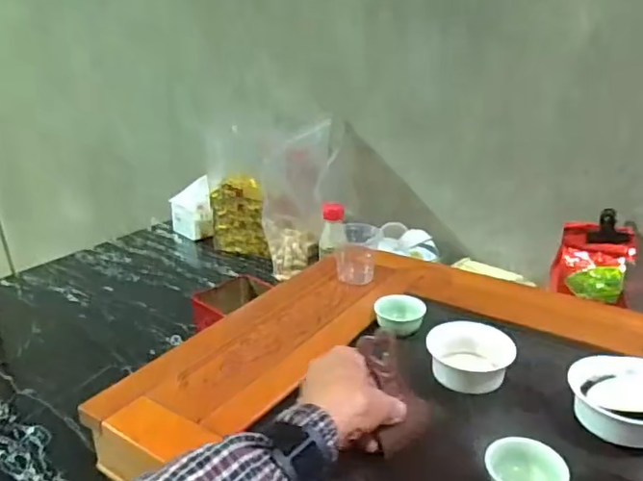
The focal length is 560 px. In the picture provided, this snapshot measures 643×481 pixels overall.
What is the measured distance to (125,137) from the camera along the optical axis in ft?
4.452

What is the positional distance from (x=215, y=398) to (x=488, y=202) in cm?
53.3

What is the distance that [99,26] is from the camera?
1.330 meters

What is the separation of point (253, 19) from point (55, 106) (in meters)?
0.794

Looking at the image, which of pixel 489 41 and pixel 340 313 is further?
pixel 489 41

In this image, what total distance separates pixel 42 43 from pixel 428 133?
3.855 feet

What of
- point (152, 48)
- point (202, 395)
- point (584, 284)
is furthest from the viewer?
point (152, 48)

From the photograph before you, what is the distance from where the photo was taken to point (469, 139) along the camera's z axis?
2.787 feet

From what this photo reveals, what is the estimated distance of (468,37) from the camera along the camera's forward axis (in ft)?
2.700

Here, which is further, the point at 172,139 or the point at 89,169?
the point at 89,169

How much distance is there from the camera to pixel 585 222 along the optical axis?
30.05 inches

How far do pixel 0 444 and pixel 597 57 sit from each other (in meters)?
0.841

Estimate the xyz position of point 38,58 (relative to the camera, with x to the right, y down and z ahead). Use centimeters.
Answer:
(-79.0, -51.0, 155.3)

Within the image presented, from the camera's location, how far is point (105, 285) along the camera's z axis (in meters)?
0.922

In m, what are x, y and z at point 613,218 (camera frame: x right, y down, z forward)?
(0.388, -0.029, 0.738)

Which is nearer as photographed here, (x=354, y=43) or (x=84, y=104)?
(x=354, y=43)

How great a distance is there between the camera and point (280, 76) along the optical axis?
3.458 feet

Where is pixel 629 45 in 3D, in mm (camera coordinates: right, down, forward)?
(390, -247, 704)

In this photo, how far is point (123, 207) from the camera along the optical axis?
1.494 m

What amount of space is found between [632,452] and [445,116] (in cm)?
55.4

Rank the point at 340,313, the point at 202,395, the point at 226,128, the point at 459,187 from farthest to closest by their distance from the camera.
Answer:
the point at 226,128
the point at 459,187
the point at 340,313
the point at 202,395

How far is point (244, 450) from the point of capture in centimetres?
30.5

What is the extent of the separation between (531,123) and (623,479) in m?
0.517
